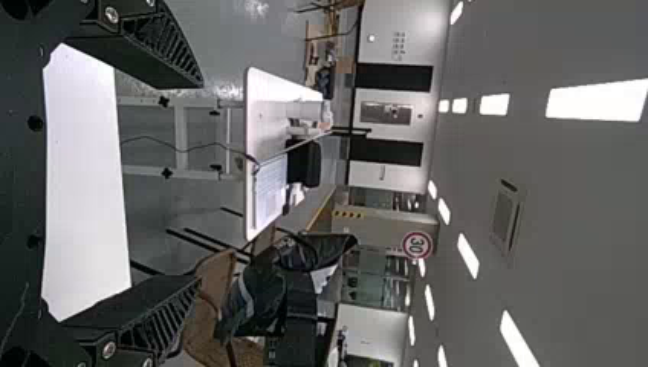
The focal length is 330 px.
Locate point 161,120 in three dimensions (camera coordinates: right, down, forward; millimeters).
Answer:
(-840, -321, 1694)

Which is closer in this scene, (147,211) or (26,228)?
(26,228)

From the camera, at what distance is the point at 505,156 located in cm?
431.1

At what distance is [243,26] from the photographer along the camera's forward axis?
2.536 meters

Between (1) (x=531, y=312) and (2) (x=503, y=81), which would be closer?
(1) (x=531, y=312)

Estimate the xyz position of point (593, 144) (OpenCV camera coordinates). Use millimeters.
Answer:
(2076, -292, 2523)

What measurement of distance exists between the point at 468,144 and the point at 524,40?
7.683 feet

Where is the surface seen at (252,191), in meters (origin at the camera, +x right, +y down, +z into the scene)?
(-0.249, 0.033, 1.151)

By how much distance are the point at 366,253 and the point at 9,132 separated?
10932 millimetres

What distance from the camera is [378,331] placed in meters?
9.862

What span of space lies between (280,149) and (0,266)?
138.1 cm

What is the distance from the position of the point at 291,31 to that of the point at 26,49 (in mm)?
3986

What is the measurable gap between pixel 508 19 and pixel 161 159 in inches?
201.38

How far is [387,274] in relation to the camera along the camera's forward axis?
10.325 metres

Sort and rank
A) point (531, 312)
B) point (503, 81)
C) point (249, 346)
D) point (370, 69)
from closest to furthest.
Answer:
point (249, 346), point (531, 312), point (503, 81), point (370, 69)

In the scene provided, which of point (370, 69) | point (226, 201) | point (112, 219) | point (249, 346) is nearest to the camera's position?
point (112, 219)

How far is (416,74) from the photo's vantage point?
8.909 m

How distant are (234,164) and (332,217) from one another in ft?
19.447

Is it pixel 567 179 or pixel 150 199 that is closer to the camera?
pixel 150 199

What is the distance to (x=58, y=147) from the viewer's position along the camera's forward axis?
1.271 ft

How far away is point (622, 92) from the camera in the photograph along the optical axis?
2233 millimetres

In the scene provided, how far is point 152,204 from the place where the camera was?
1678 mm

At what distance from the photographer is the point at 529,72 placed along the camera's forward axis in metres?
3.833
